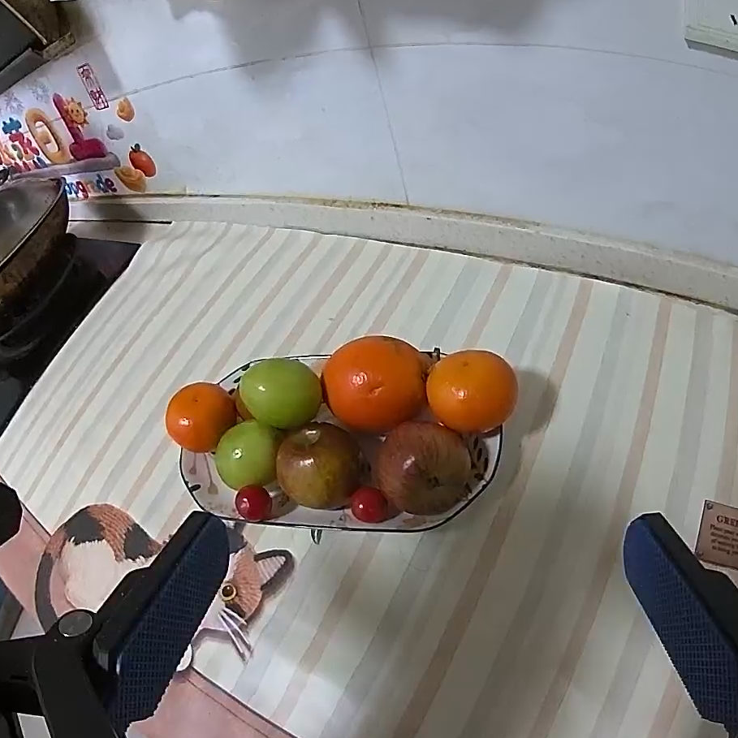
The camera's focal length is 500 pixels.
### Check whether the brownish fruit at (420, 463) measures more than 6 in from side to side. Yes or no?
no

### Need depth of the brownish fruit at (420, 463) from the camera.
12.8 in

